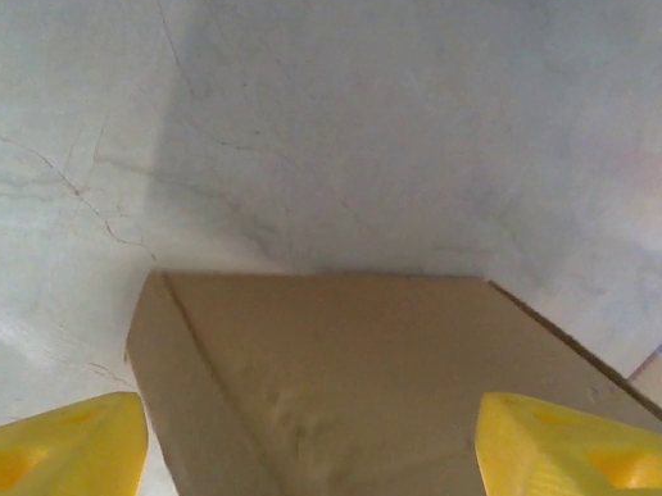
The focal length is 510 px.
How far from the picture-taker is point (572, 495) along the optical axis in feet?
0.21

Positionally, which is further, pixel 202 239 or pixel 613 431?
pixel 202 239

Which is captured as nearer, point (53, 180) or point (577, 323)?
point (53, 180)

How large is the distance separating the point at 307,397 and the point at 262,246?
109mm

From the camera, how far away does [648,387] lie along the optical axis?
76.5 cm

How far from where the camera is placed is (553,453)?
70 mm

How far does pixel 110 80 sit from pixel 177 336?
112 mm

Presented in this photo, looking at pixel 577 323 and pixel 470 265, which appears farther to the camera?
pixel 577 323

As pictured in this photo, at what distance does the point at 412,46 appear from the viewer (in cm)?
27.7

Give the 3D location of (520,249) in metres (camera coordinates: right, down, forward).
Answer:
(0.157, 0.001, 0.425)

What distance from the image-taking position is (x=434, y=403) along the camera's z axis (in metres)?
0.22

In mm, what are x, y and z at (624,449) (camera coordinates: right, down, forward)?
(41, 28, 73)

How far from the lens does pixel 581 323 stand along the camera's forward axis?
0.56 metres

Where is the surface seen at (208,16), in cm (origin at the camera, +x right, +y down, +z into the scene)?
(-5.3, -10.1, 21.2)

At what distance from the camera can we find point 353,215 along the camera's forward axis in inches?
12.19

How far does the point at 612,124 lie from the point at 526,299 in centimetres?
16.5

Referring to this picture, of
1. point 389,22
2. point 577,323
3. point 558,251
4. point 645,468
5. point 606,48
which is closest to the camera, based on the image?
point 645,468

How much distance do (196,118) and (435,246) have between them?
0.20 meters

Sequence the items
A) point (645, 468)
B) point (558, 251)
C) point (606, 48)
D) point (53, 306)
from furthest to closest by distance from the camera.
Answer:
point (558, 251)
point (606, 48)
point (53, 306)
point (645, 468)

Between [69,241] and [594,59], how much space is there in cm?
36.7

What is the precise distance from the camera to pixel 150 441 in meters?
0.30

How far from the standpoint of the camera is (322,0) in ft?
0.78

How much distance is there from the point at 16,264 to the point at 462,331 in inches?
9.48
